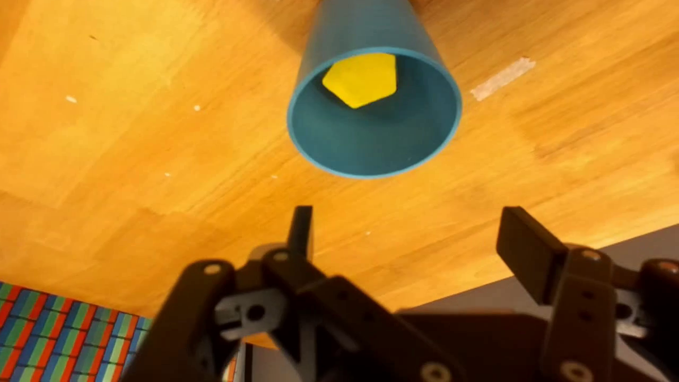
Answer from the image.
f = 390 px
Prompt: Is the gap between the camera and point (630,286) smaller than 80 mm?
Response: no

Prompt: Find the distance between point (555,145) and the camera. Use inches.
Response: Roughly 12.3 in from the viewpoint.

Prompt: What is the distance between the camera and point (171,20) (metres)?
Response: About 0.230 m from the camera.

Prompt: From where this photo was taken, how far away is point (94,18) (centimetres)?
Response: Somewhere near 22.9 cm.

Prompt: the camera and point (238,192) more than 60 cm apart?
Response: no

